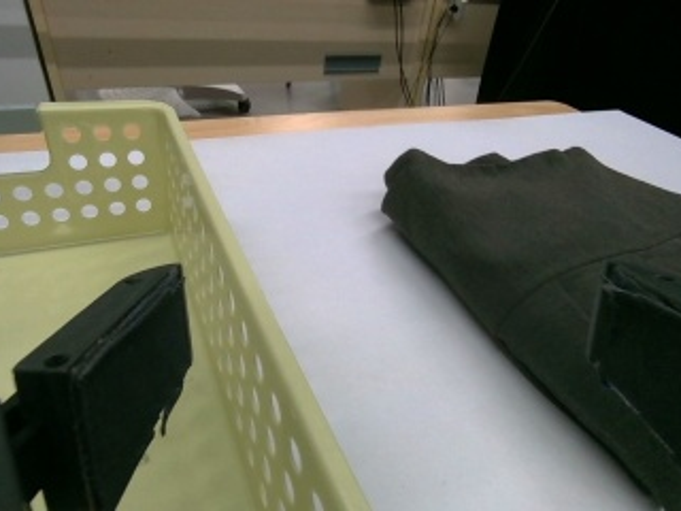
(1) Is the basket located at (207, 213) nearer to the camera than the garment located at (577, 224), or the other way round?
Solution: The basket.
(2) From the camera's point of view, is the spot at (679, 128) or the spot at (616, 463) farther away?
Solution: The spot at (679, 128).
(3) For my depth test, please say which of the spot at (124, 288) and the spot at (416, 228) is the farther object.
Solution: The spot at (416, 228).
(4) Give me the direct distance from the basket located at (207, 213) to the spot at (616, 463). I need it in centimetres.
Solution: About 20.7cm.
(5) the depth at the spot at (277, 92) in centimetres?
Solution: About 234.1cm.
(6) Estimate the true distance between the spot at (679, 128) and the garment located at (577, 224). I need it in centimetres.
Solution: About 108.3cm.
